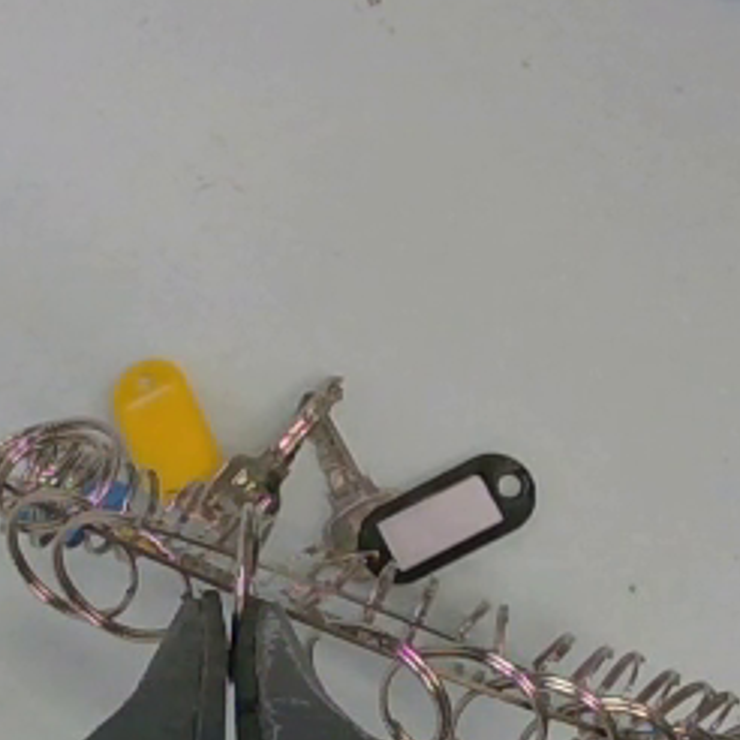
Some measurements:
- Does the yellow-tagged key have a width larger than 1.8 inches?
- No.
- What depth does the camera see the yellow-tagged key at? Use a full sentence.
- The yellow-tagged key sits 12.4 inches from the camera.
